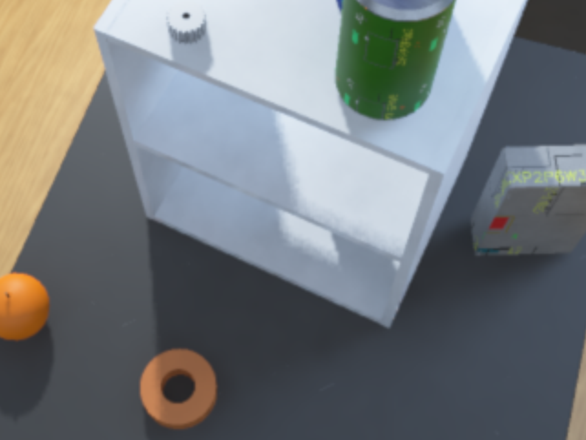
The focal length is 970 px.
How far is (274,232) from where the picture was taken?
0.97 metres

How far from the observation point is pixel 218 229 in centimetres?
96.7

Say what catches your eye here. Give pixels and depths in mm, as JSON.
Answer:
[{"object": "box", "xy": [543, 198], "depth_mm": 852}, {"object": "gear", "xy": [187, 22], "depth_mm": 664}, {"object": "can", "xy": [395, 20], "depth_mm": 545}]

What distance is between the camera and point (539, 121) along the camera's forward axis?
1.03 metres

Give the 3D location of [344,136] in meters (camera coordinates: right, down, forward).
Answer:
(0.034, -0.057, 0.654)

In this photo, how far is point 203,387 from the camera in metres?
0.89

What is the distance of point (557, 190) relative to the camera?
33.06 inches

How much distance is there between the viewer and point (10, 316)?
881 mm

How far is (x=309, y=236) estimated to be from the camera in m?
0.97

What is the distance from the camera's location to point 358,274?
95.1cm
